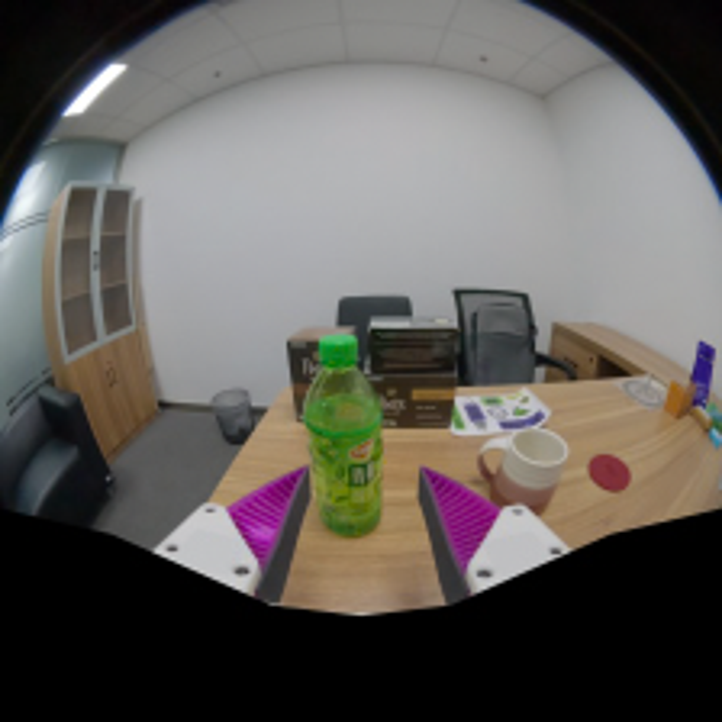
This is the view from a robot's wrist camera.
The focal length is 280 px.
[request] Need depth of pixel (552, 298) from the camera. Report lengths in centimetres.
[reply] 152 cm, roughly.
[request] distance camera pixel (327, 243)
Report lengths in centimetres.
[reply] The camera is 155 cm from pixel (327, 243).
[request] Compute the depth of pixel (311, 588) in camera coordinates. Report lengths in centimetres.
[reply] Maybe 20 cm.
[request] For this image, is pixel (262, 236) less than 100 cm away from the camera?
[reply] no
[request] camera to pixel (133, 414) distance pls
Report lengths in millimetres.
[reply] The depth is 1732 mm.
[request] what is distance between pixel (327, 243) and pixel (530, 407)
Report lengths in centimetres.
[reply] ~142 cm
